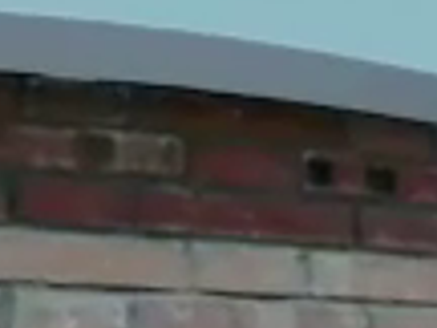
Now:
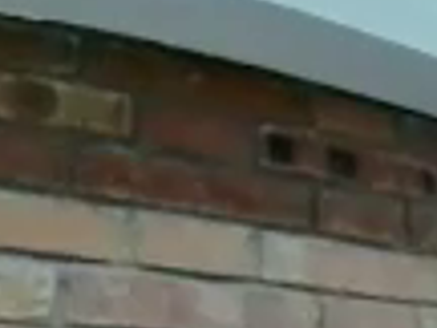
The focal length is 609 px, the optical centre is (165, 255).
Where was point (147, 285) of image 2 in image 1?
[208, 307]
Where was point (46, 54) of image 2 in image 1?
[102, 108]
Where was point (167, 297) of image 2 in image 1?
[227, 317]
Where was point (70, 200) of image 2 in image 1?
[134, 237]
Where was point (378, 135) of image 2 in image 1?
[414, 150]
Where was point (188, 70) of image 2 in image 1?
[231, 109]
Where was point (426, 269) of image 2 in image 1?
out of view
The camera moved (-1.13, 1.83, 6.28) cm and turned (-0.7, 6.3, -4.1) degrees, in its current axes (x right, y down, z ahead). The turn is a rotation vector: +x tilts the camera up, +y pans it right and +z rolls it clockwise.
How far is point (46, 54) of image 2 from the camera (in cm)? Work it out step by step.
In image 1: (102, 108)
Lens distortion: too large to triangulate
Depth by eye ≈ 54.0 cm
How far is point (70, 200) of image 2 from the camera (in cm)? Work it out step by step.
In image 1: (134, 237)
Lens distortion: small
With the camera's turn undone = (134, 237) rotated by (0.7, -6.3, 4.1) degrees = (68, 225)
Parallax in y = 225 - 200 = 25 px
Pixels from centre = 225 - 255 = -30 px
Depth = (focal length · move down - pixels from centre · move ahead) / parallax = (609 · 1.83 - (-30) · 6.28) / 25 = (1114.47 - (-188.4)) / 25 = 1302.87 / 25 = 52.1 cm
